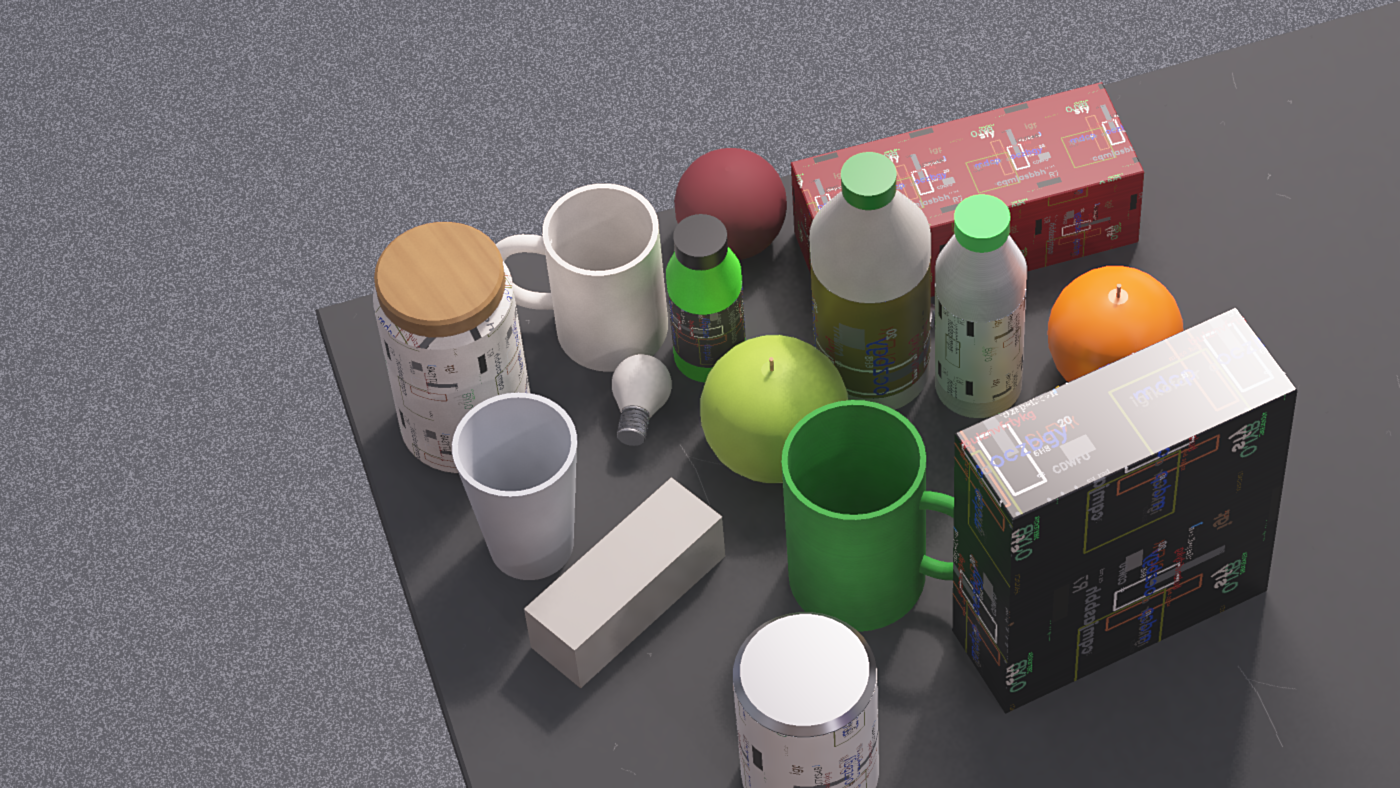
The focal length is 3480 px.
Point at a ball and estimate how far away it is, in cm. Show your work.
Position in the image: (735, 197)
Edge pixels: (687, 170), (781, 227)
Size in pixels = √((781 − 687)² + (227 − 170)²) = 110 px
Physical size ≈ 6.4 cm
Depth = focal length × physical size / size in pixels = 3480 × 6.4 / 110 = 202.5 cm
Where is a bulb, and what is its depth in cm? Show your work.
Position in the image: (639, 395)
Edge pixels: (642, 355), (642, 443)
Size in pixels = 443 − 355 = 88 px
Physical size ≈ 5.2 cm
Depth = focal length × physical size / size in pixels = 3480 × 5.2 / 88 = 205.6 cm
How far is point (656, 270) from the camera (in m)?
1.987
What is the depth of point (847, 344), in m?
1.956
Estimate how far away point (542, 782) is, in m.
1.879
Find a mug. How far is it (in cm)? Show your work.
Position in the image: (591, 296)
Edge pixels: (564, 196), (620, 362)
Size in pixels = √((620 − 564)² + (362 − 196)²) = 175 px
Physical size ≈ 10.3 cm
Depth = focal length × physical size / size in pixels = 3480 × 10.3 / 175 = 204.8 cm
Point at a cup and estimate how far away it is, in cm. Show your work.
Position in the image: (520, 460)
Edge pixels: (464, 486), (574, 486)
Size in pixels = 574 − 464 = 110 px
Physical size ≈ 6.0 cm
Depth = focal length × physical size / size in pixels = 3480 × 6.0 / 110 = 189.8 cm
